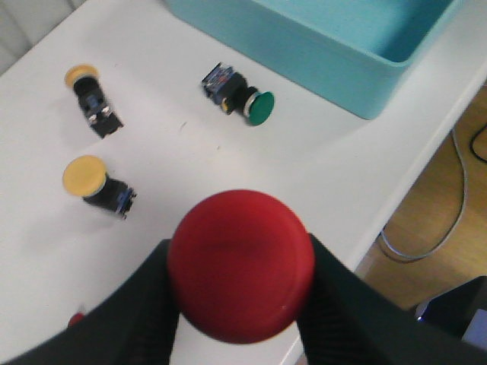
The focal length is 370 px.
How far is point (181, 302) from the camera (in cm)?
9.2
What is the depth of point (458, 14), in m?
0.43
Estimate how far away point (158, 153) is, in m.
0.41
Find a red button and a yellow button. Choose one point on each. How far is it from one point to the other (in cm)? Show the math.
Red button: pixel (240, 260), depth ≈ 9.2 cm
Yellow button: pixel (85, 175), depth ≈ 32.3 cm
Difference in the image plane ≈ 13.6 cm
Depth difference = 32.3 − 9.2 = 23.1 cm
Total distance = √(difference in the image plane² + depth difference²) = √(13.6² + 23.1²) = 26.8 cm
